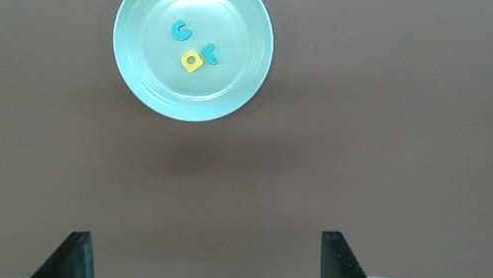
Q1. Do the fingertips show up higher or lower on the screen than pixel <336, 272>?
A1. higher

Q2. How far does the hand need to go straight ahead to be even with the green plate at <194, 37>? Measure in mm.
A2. 341 mm

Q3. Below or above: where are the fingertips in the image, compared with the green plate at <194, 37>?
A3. below

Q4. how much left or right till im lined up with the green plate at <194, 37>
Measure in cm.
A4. left: 4 cm

